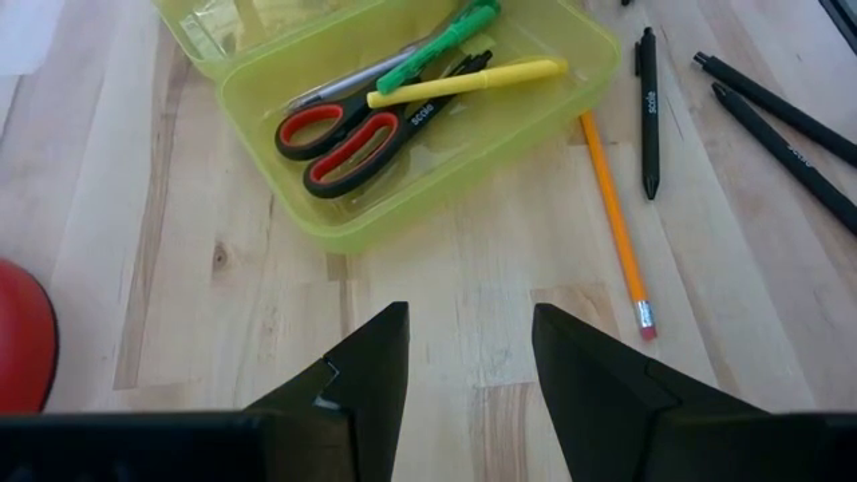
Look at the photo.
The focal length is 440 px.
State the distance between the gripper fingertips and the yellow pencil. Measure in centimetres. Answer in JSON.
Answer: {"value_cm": 20.2}
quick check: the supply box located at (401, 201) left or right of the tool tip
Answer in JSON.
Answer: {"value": "left"}
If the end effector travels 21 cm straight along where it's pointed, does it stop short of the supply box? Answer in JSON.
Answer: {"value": false}
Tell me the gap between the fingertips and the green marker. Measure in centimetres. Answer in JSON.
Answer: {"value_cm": 24.5}
